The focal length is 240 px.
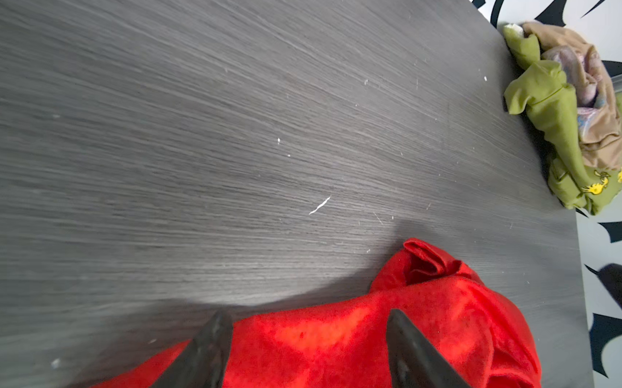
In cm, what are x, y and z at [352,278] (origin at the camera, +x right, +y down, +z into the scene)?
(3.4, 6.4, 20.2)

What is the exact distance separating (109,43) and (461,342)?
11.25 inches

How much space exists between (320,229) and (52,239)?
0.150 m

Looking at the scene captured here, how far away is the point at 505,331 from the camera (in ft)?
0.660

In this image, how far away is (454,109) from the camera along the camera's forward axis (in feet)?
1.045

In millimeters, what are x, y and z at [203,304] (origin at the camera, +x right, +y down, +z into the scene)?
(-63, 60, 142)

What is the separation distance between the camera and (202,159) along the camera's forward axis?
0.148 meters

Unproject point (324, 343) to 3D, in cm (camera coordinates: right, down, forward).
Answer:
(0.9, 8.9, 15.8)

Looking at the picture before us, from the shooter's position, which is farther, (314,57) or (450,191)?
(450,191)

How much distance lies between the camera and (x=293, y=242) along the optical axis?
17.6cm

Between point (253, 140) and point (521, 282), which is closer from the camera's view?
point (253, 140)

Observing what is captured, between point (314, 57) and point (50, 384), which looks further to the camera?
point (314, 57)

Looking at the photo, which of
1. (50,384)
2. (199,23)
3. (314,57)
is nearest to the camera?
(50,384)

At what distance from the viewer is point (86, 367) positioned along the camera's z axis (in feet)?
0.372

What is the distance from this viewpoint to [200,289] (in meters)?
0.142

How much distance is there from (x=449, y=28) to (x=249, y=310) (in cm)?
40.8

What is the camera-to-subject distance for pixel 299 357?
14.8 centimetres

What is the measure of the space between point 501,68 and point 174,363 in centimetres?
55.8

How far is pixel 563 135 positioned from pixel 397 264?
382 mm

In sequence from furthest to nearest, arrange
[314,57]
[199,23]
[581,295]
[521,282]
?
[581,295]
[521,282]
[314,57]
[199,23]

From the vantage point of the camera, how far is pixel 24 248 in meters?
0.105

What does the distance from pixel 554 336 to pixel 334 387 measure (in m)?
0.484

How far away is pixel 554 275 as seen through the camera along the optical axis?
0.448 metres
